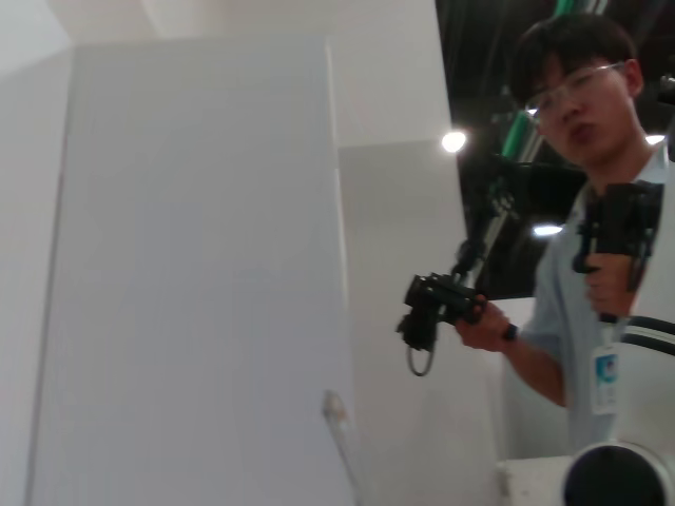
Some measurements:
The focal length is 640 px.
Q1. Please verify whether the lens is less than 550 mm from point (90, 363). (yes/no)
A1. No.

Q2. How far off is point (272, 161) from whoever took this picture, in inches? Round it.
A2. 37 in.

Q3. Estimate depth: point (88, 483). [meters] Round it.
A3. 0.80 m.

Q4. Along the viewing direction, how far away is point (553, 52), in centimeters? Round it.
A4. 108 cm.

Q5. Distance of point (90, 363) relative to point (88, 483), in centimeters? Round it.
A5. 15 cm.

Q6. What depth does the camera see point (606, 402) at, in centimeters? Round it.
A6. 101 cm.

